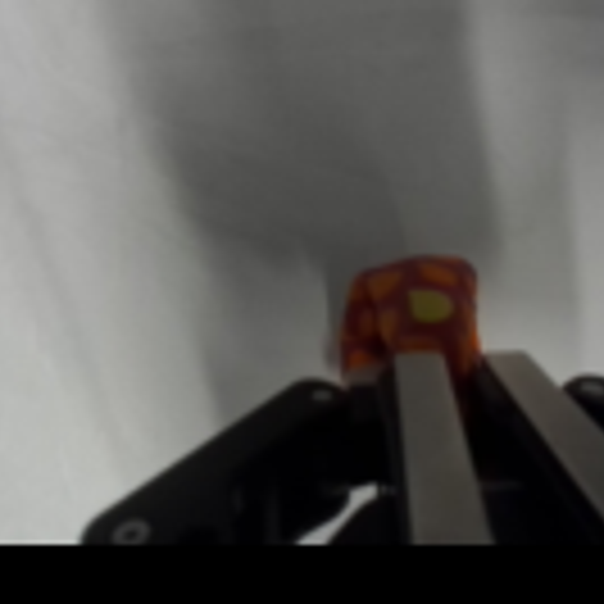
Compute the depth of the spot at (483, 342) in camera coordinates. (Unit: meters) 0.191 m
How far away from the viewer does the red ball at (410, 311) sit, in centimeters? 13.7 cm
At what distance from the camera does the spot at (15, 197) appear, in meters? 0.178 m
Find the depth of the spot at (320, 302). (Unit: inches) 7.4 in
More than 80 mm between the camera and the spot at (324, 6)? yep
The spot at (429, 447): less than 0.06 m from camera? nope
